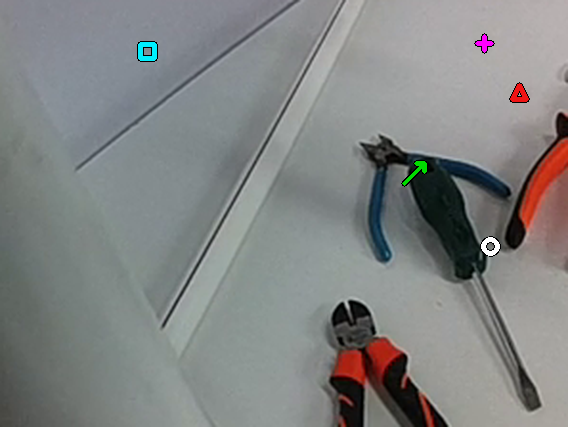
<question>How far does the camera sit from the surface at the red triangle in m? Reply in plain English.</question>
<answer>Somewhere near 0.529 meters.</answer>
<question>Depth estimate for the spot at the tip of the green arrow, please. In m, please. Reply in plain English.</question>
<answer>Maybe 0.454 meters.</answer>
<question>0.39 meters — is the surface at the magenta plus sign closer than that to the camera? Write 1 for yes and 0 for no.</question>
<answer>0</answer>
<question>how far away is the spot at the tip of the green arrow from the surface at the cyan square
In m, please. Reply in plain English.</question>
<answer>approx 0.333 meters</answer>
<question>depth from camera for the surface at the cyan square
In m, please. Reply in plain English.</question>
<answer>Maybe 0.649 meters.</answer>
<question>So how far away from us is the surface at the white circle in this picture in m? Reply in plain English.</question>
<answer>Roughly 0.425 meters.</answer>
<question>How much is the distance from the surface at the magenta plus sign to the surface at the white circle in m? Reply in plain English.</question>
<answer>It comes to 0.250 meters.</answer>
